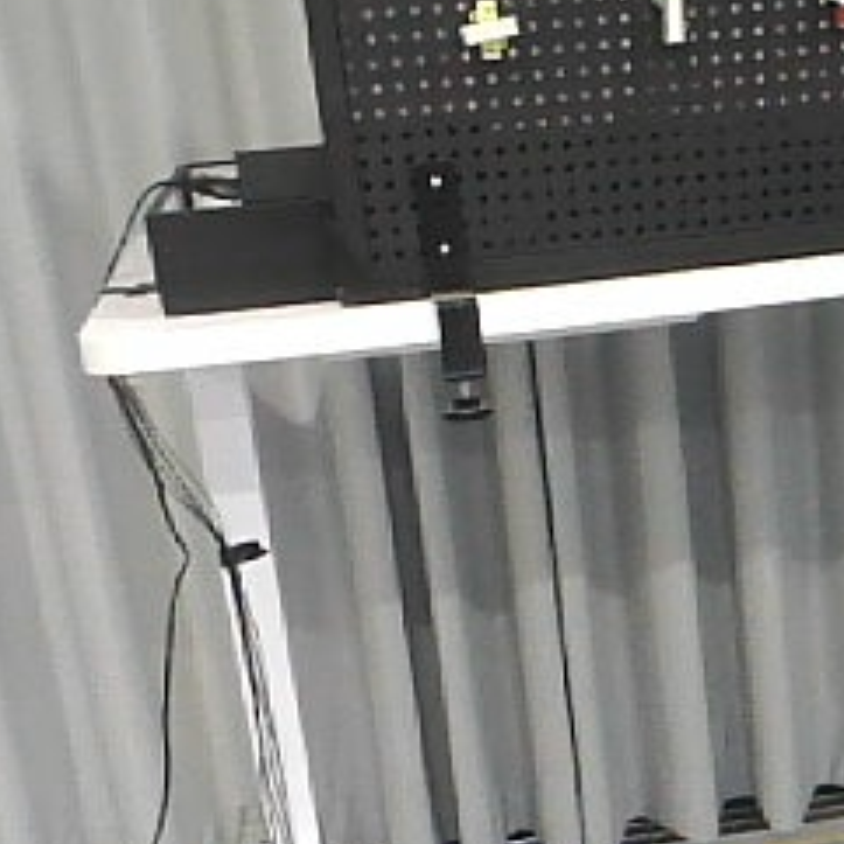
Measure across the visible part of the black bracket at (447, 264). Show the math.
Actual span ≈ 17.7 cm
Edges: (433, 162), (470, 419)
Span in pixels = √((470 - 433)² + (419 - 162)²) = 260 px
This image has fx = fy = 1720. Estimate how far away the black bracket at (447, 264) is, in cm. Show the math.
Distance from the camera = focal length × actual span / span in pixels = 1720 × 17.7 / 260 = 117.1 cm
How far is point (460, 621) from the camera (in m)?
2.014
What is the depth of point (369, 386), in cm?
190.5
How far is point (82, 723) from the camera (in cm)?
202.0
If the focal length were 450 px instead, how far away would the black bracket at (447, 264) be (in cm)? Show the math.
Distance from the camera = focal length × actual span / span in pixels = 450 × 17.7 / 260 = 30.6 cm
